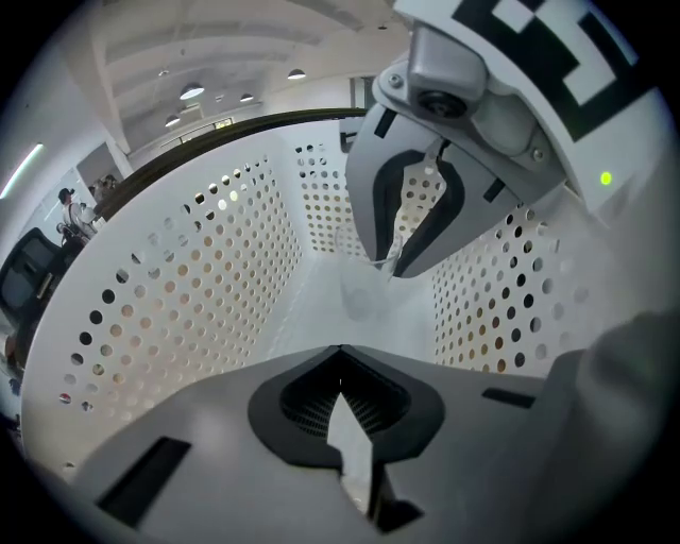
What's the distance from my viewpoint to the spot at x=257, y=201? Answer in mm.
Roughly 187 mm.

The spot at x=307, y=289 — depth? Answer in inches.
Close to 11.9 in.

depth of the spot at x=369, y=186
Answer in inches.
I'd say 3.8 in.

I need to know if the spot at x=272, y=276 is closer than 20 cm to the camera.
No.

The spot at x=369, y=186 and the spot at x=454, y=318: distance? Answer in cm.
The distance is about 18.9 cm.

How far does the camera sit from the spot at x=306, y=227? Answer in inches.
11.6 in or so.

